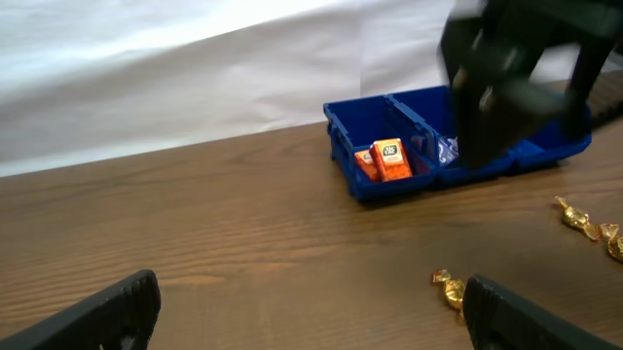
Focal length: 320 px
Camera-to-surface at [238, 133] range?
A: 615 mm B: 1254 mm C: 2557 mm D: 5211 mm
A
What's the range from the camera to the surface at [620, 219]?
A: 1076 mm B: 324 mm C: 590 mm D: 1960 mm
B
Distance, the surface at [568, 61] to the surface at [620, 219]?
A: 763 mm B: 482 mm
B
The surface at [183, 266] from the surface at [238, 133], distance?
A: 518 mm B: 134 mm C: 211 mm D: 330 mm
D
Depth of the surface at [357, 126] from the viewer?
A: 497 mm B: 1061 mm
A
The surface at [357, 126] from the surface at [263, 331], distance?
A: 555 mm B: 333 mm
B
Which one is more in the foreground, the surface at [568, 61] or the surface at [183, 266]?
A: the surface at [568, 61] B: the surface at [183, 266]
B
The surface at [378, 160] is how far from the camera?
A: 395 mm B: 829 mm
A
